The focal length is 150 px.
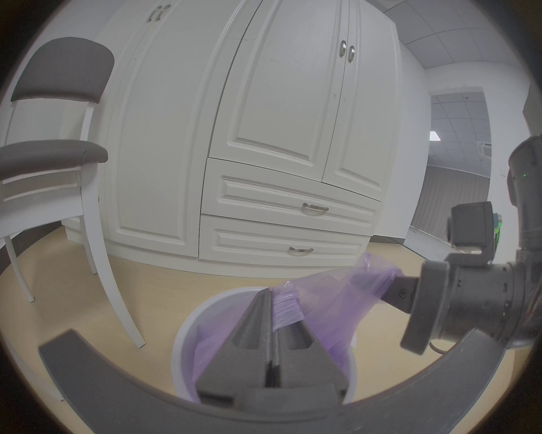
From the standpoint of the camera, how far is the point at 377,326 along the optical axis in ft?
1.342

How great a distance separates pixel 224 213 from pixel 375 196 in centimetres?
66.2

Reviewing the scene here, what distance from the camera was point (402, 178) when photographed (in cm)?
133.2

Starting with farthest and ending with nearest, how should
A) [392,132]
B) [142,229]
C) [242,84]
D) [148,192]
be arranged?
1. [392,132]
2. [142,229]
3. [148,192]
4. [242,84]

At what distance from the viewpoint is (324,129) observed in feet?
1.493

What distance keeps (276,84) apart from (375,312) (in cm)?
96.5

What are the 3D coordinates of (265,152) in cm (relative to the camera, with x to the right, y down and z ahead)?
(-1.8, -20.9, 44.4)

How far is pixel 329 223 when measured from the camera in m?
0.578

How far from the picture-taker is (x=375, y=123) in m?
0.480

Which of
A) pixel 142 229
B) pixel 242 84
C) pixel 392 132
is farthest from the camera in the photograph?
pixel 392 132

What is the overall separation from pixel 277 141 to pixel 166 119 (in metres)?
0.364

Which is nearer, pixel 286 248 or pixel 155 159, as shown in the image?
pixel 155 159

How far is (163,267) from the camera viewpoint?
1.663ft

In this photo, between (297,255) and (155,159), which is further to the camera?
(297,255)

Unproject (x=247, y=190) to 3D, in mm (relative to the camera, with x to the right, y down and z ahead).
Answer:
(-76, -89, 469)

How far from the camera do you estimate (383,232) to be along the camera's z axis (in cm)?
151.4

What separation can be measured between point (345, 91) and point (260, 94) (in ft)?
1.124

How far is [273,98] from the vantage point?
38.8cm

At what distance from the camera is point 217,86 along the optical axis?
0.341 m

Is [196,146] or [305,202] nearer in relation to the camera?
[196,146]

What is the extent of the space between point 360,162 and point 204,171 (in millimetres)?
596

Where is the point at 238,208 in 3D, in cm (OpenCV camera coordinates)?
(-10.9, -2.9, 48.4)

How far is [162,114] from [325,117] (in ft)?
1.783
